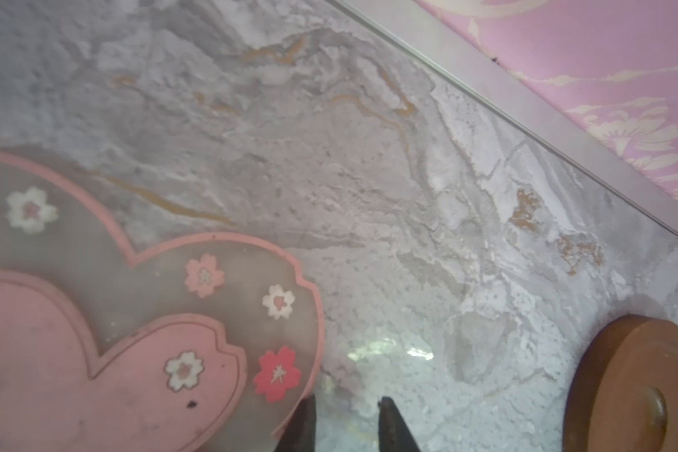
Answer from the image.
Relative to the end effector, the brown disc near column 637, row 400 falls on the right.
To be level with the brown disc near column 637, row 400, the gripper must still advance 1.6 inches.
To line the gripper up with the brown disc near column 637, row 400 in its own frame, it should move 6.3 inches right and 2.0 inches down.
